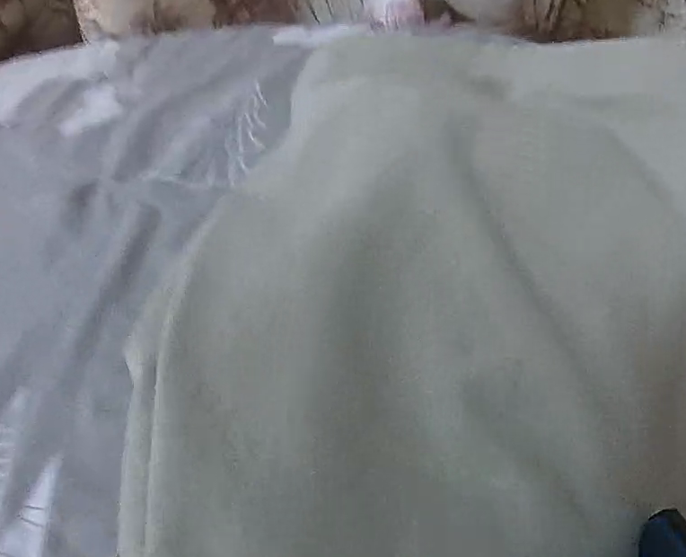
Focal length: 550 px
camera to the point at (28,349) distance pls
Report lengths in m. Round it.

0.17

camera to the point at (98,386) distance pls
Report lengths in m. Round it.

0.16

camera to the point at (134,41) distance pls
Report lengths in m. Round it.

0.33

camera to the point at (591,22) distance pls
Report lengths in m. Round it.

0.40

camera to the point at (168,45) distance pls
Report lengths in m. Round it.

0.32

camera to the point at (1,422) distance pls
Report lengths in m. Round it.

0.15

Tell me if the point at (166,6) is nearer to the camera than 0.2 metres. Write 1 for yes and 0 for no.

0

